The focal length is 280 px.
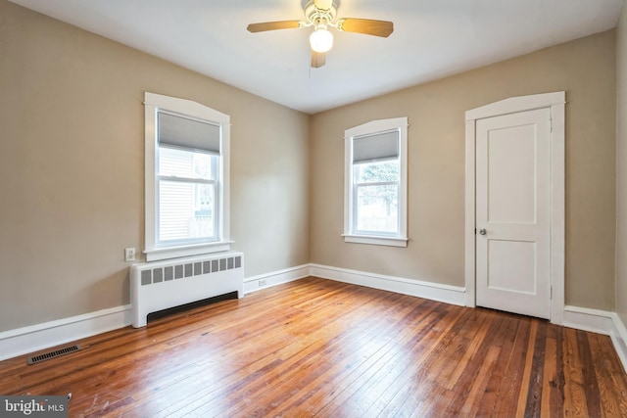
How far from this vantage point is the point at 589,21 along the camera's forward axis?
2453 mm

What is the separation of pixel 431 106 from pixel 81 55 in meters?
3.79

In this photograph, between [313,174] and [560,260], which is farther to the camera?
[313,174]

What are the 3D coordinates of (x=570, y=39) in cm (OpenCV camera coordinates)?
(249, -164, 272)

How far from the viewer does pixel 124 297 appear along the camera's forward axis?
2832 mm

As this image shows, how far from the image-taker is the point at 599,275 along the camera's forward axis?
2648 mm

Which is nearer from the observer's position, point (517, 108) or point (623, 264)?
point (623, 264)

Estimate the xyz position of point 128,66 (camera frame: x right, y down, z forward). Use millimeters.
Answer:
(-1876, -1453, 2859)

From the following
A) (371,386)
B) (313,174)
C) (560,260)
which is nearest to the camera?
(371,386)

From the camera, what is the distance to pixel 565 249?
279cm

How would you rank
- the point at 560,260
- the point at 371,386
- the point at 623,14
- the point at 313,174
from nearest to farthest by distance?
the point at 371,386, the point at 623,14, the point at 560,260, the point at 313,174

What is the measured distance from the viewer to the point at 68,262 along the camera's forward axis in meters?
2.51

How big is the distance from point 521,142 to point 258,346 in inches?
132

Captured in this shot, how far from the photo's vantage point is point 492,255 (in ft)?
10.5

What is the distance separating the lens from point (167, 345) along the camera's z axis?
8.01ft

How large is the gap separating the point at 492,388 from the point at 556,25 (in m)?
3.06

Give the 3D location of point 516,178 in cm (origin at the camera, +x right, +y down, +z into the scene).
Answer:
(219, -33, 304)

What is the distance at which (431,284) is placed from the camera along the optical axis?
3.63 metres

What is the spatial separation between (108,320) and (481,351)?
11.1ft

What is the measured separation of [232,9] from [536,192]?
3.38 metres

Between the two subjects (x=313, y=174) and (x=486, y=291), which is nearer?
(x=486, y=291)

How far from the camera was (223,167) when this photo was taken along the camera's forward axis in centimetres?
366

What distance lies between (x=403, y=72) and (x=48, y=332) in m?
4.38
